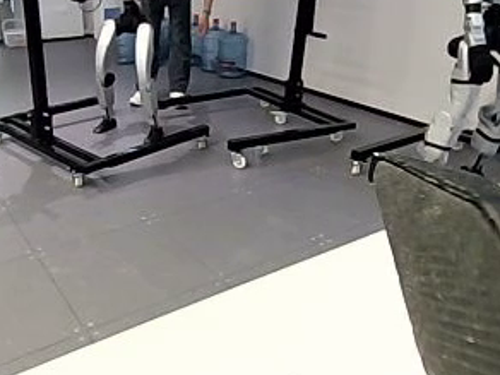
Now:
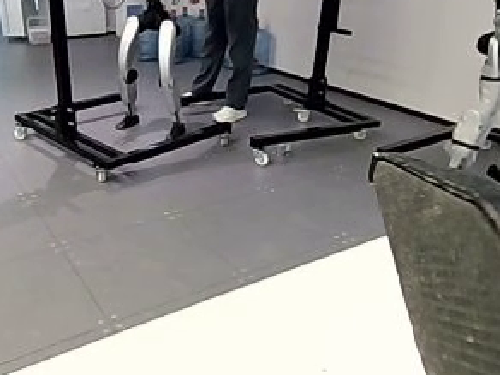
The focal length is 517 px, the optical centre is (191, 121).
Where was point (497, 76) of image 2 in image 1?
[467, 78]
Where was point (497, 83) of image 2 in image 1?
[467, 85]
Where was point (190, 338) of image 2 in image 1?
[160, 349]
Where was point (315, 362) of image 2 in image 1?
[285, 371]
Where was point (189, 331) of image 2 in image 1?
[158, 342]
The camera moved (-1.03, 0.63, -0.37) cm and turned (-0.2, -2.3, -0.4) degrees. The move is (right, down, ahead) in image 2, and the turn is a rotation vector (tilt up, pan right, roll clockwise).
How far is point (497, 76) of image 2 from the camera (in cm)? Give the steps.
Match in image 1: (467, 78)
Lens distortion: small
With the camera's turn undone = (467, 78) rotated by (0.2, 2.3, 0.4) degrees = (495, 77)
Disparity in x = 495 - 497 = -2 px, too small to triangulate
Depth ≈ 189.3 cm
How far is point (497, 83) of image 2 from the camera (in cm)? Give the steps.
Match in image 1: (467, 85)
Lens distortion: small
With the camera's turn undone = (467, 85) rotated by (0.2, 2.3, 0.4) degrees = (495, 84)
Disparity in x = 495 - 497 = -2 px, too small to triangulate
Depth ≈ 190.8 cm
